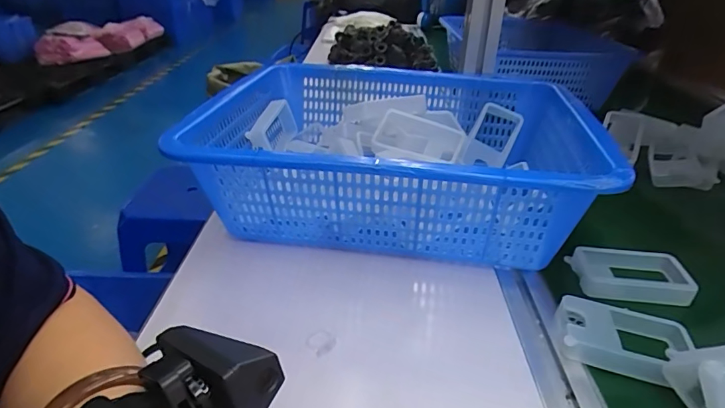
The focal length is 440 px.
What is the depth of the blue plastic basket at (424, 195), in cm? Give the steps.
Edge pixels: (159, 137), (631, 187)
True size ~ 52.8 cm
Apparent size = sqrt((631 - 159)**2 + (187 - 137)**2) = 475 px
Distance from the camera = focal length * true size / apparent size = 440 * 52.8 / 475 = 48.9 cm
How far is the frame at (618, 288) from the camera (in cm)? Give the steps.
Edge pixels: (572, 269), (695, 281)
True size ~ 11.5 cm
Apparent size = sqrt((695 - 572)**2 + (281 - 269)**2) = 124 px
Distance from the camera = focal length * true size / apparent size = 440 * 11.5 / 124 = 40.8 cm
